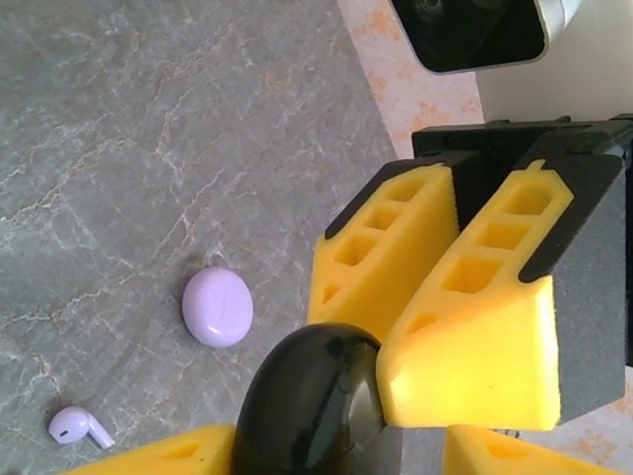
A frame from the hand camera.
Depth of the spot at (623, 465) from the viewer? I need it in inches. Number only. 26.6
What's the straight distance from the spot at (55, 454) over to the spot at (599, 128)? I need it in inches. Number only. 9.8
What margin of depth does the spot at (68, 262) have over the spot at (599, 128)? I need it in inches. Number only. 5.5
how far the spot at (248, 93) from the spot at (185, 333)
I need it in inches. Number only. 8.2
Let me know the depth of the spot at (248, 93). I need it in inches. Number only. 16.5
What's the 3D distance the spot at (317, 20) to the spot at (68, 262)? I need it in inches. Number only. 15.8
